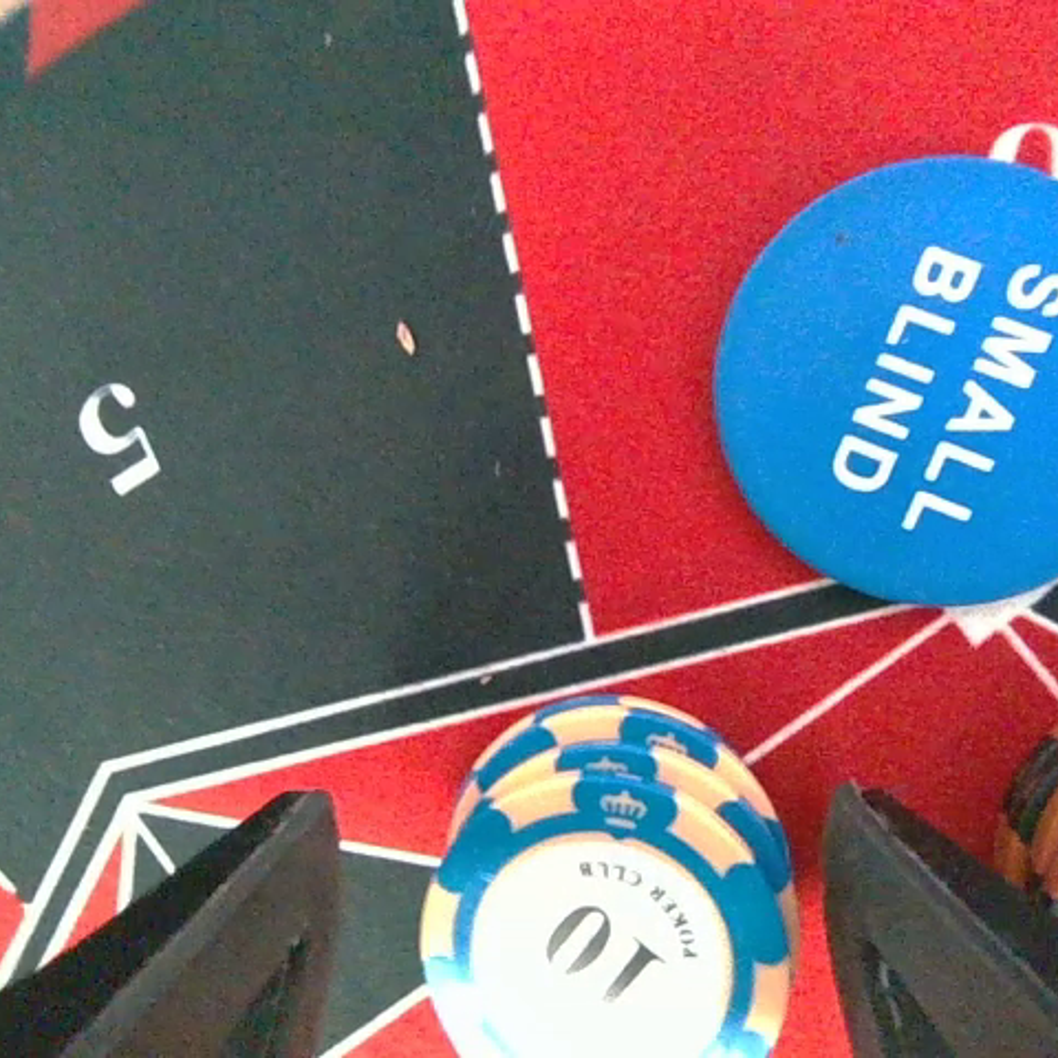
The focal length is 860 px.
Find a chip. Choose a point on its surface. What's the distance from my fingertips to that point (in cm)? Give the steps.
Where the fingertips would meet: pixel (580, 839), depth ≈ 9.5 cm
Chip: pixel (602, 920), depth ≈ 9.2 cm
Ahead = object depth - fingertip depth = 9.2 - 9.5 = -0.3 cm
Right of the fingertips ≈ 0.2 cm
Down from the fingertips ≈ 0.8 cm
Distance = √(ahead² + right² + down²) = √((-0.3)² + 0.2² + 0.8²) = 0.9 cm
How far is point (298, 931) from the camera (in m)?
0.086
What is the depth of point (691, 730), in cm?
9.8
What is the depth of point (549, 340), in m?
0.104
